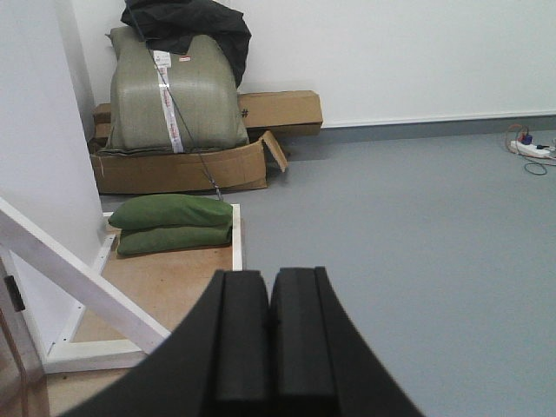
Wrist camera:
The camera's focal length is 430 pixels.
In camera coordinates, point (129,85) has a depth of 1.95m.
In camera coordinates, the brown door at (13,368) has a depth of 0.88m.
In camera coordinates, point (487,166) has a depth of 2.35m.
In camera coordinates, point (541,122) has a depth of 2.76m.
In camera coordinates, point (53,250) has a depth of 1.02m.
In camera coordinates, point (275,48) has a depth of 2.41m.
